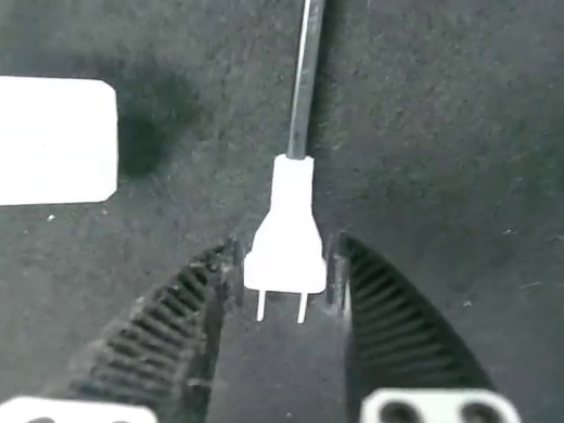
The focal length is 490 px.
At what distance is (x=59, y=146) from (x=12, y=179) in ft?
0.039

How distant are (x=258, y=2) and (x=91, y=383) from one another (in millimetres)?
90

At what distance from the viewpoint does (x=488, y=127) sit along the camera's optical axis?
0.132m

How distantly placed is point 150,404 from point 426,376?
0.047 m

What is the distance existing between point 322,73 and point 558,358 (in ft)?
0.415

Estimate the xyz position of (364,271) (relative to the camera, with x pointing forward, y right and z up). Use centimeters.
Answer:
(11.4, 1.9, -1.4)

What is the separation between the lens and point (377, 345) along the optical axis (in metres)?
0.093

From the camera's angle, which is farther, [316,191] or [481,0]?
[316,191]

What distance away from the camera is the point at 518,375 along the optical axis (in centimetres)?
17.2

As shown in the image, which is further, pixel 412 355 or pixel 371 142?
pixel 371 142

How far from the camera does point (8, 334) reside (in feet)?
0.535

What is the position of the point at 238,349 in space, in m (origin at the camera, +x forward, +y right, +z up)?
(0.166, -0.015, -0.046)

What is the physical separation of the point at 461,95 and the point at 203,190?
0.075 metres

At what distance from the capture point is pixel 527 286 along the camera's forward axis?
0.156 meters

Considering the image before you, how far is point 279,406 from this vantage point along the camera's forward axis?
17.8 cm

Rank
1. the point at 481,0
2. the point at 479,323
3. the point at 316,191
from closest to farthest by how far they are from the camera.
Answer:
the point at 481,0 < the point at 316,191 < the point at 479,323

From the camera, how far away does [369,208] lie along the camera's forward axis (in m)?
0.143

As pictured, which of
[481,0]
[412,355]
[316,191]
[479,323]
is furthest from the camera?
[479,323]

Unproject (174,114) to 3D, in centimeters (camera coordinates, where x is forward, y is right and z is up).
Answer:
(13.0, -2.9, 2.6)

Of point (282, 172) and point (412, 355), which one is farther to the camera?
point (282, 172)

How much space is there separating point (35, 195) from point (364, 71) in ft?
0.277

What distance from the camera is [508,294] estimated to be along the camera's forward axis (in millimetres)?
157

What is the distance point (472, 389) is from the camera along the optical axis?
8.3 cm
